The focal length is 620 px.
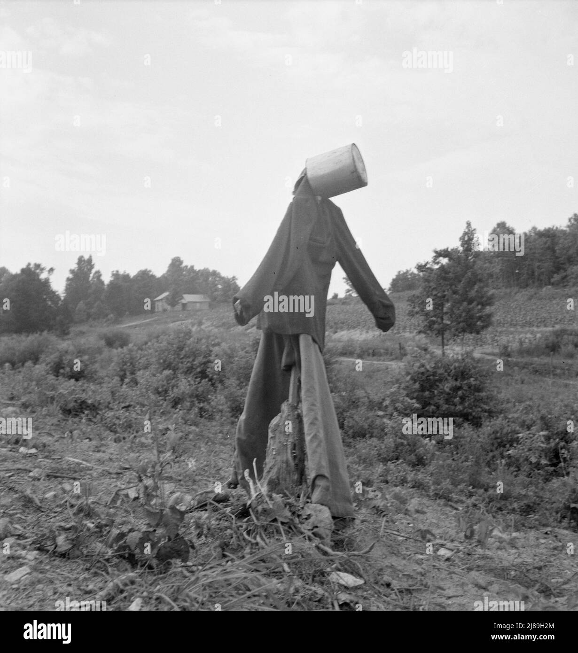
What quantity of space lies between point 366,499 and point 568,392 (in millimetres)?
8969

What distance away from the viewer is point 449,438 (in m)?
7.98

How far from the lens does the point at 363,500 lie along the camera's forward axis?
14.9 ft

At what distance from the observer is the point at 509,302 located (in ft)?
62.7

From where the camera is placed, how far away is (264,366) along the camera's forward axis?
13.5 ft

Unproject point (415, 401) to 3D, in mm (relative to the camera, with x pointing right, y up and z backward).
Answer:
(1859, -1104, -9070)

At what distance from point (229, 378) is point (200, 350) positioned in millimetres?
1014

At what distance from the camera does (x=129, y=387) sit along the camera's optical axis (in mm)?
10047

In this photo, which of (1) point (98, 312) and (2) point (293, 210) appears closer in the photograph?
(2) point (293, 210)

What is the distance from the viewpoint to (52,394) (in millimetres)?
7898

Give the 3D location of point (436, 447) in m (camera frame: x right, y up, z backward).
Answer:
(1.90, -1.56, -7.93)

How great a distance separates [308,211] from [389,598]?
232 cm

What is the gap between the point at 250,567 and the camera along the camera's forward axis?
9.50 feet

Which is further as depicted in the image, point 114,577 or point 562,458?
point 562,458

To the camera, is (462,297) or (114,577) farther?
(462,297)

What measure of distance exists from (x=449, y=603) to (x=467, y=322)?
1317 cm

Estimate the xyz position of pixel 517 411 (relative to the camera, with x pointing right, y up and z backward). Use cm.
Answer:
(330, -123, -891)

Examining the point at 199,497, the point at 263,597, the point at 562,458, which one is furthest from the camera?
the point at 562,458

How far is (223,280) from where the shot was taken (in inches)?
675

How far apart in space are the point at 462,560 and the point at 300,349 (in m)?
1.67

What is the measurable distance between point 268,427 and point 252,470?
1.11ft

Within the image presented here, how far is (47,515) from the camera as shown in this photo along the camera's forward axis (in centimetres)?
388

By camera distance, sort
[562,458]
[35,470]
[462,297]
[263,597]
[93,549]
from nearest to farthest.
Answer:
[263,597] → [93,549] → [35,470] → [562,458] → [462,297]
